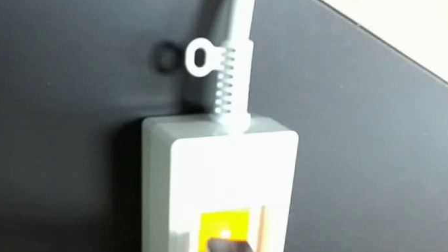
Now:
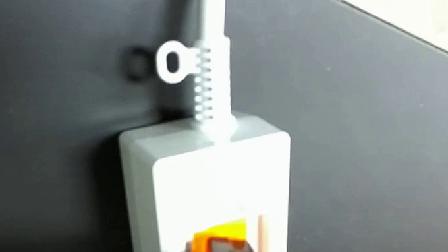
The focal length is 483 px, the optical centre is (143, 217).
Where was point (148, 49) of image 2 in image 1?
[178, 45]
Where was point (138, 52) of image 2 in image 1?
[169, 46]
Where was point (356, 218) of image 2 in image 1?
[353, 233]
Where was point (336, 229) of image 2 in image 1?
[334, 241]
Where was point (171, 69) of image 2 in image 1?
[198, 64]
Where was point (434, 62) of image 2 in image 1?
[441, 94]
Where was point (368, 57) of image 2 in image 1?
[379, 80]
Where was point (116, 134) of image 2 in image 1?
[140, 119]
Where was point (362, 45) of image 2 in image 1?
[374, 69]
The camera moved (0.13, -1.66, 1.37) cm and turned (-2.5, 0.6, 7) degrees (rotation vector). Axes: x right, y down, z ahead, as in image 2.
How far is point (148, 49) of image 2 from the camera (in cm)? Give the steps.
In image 1: (178, 45)
Lens distortion: small
Without the rotation = (178, 45) rotated by (2.5, -0.6, -7) degrees = (151, 18)
Shift in y = 18 − 49 = -31 px
Pixels from centre = 18 − 217 = -199 px
Depth = (focal length × move down − pixels from centre × move ahead) / shift = (483 × (-1.66) − (-199) × 1.37) / (-31) = (-801.78 − (-272.63)) / (-31) = -529.15 / (-31) = 17.1 cm
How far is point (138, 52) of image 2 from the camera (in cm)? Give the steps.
In image 1: (169, 46)
Lens distortion: small
Without the rotation = (169, 46) rotated by (2.5, -0.6, -7) degrees = (142, 20)
Shift in y = 20 − 52 = -32 px
Pixels from centre = 20 − 217 = -197 px
Depth = (focal length × move down − pixels from centre × move ahead) / shift = (483 × (-1.66) − (-197) × 1.37) / (-32) = (-801.78 − (-269.89)) / (-32) = -531.89 / (-32) = 16.6 cm
